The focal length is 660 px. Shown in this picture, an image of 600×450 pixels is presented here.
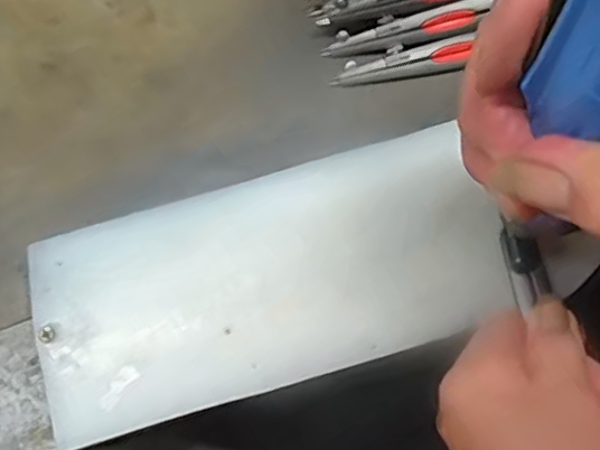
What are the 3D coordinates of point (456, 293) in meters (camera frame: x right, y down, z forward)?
(0.069, 0.030, 0.291)

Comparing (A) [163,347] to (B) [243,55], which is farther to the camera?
(B) [243,55]

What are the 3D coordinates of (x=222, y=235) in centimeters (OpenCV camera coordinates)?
(-3.5, 0.5, 30.0)

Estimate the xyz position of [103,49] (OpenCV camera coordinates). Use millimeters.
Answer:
(-100, -89, 336)

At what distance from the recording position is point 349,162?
30.7 cm

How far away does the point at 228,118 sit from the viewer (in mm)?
320

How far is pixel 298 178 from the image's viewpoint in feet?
1.01

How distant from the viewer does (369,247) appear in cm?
29.8

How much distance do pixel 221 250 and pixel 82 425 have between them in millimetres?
95

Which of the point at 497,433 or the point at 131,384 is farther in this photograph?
the point at 131,384

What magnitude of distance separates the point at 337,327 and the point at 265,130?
0.10 m

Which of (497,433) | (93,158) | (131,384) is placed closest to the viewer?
(497,433)

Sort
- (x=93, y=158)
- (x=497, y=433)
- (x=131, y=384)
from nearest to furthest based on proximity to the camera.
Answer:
(x=497, y=433)
(x=131, y=384)
(x=93, y=158)

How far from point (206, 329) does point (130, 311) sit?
0.04 metres

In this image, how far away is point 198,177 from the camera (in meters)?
0.31

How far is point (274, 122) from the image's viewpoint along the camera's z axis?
319 millimetres

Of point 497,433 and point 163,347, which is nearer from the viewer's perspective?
point 497,433

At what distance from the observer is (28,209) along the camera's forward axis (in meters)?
0.31

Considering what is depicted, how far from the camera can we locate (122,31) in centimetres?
33.8

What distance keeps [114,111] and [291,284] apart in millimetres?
124

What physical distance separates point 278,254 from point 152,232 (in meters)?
0.06

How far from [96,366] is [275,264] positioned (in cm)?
8.9

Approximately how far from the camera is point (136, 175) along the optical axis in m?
0.31
